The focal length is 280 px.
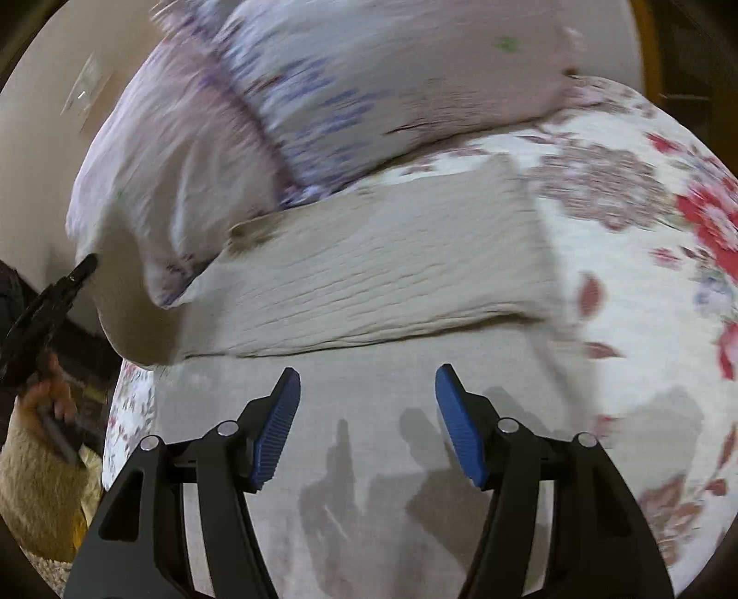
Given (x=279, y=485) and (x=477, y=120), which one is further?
(x=477, y=120)

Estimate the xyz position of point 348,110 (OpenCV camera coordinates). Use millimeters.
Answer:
(-21, -196, 242)

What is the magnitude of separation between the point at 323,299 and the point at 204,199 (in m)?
0.218

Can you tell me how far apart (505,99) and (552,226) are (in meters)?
0.172

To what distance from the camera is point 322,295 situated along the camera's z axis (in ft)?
0.782

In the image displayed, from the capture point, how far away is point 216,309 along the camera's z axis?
1.030ft

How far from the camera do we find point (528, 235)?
171 mm

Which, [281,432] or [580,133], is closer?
[281,432]

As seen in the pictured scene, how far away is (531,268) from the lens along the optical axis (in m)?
0.159

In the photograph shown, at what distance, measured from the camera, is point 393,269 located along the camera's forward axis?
213 millimetres

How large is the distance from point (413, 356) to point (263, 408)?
0.106 metres

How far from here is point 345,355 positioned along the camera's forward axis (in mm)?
196

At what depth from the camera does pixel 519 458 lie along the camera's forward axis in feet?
0.197

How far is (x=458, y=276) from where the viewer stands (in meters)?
0.182

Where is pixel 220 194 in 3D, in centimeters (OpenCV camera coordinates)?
(-18.3, -13.2, 29.7)

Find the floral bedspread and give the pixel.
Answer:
(646, 295)

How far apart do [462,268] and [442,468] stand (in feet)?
0.416

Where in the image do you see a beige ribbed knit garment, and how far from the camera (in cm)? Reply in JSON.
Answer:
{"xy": [383, 286], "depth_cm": 21.0}

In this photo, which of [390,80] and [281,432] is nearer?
[281,432]

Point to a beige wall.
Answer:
(42, 115)
